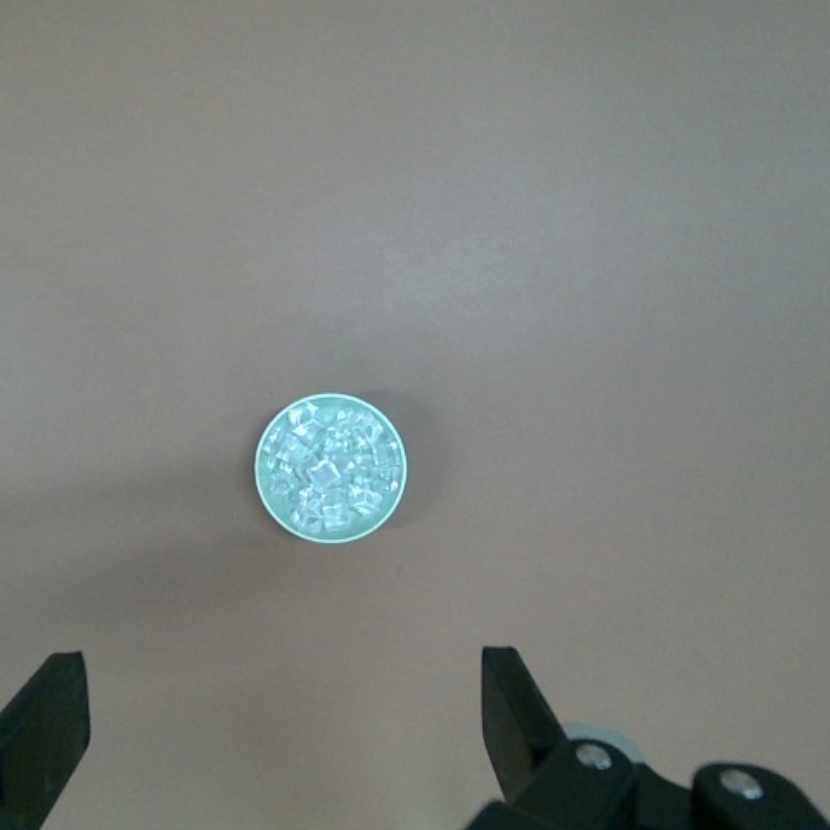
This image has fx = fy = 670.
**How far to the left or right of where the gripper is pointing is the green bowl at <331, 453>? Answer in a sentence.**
The left/right gap between the gripper fingers and the green bowl at <331, 453> measures 0.017 m right.

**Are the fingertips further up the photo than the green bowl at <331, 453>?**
No.

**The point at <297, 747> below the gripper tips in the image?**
Yes.

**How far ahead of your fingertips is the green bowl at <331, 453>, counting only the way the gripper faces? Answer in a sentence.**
Depth-wise, along the approach, the green bowl at <331, 453> lies in front of the fingers by 0.446 m.

